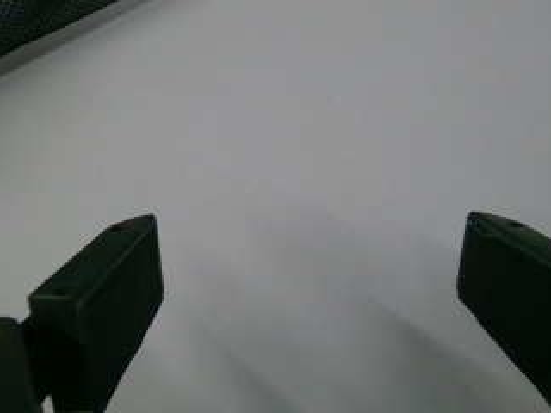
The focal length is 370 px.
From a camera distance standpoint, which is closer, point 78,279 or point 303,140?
point 78,279

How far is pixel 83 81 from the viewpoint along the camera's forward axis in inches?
9.23

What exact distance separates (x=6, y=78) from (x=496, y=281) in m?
0.299

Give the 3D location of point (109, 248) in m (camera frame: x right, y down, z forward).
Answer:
(-0.035, 0.009, 0.078)

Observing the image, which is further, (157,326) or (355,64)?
(355,64)

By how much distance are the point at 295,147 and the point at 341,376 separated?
0.103 metres

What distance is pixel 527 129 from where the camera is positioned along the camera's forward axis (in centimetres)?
17.0

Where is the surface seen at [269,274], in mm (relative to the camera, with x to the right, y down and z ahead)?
(-2, 25, 138)

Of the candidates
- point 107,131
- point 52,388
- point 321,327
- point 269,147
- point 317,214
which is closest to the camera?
point 52,388

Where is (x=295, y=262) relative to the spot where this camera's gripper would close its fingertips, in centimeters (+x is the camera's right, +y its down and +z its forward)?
(-0.2, 1.2, 2.8)

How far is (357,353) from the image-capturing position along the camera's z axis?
0.118 metres

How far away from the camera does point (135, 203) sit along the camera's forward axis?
0.544ft

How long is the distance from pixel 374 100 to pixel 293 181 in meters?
0.068

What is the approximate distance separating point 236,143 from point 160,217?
52 mm

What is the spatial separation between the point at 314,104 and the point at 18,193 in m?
0.152

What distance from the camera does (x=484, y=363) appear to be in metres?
0.112

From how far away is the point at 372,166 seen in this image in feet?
0.543

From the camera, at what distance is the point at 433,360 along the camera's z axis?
0.375ft

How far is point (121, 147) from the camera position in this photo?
0.627 feet

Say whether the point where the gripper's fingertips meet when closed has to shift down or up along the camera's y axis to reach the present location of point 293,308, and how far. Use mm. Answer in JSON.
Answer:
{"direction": "down", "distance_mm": 27}

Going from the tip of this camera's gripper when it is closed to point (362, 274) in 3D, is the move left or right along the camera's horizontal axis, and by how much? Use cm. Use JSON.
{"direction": "right", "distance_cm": 2.2}

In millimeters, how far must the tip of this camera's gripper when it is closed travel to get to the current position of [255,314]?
37

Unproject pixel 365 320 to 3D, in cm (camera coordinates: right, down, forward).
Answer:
(3.0, 3.8, 12.4)

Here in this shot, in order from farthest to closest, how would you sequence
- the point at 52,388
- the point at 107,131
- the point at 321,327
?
the point at 107,131, the point at 321,327, the point at 52,388

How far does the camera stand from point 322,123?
18.6 cm

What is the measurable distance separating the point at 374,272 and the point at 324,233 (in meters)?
0.024

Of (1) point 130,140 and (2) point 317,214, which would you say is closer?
(2) point 317,214
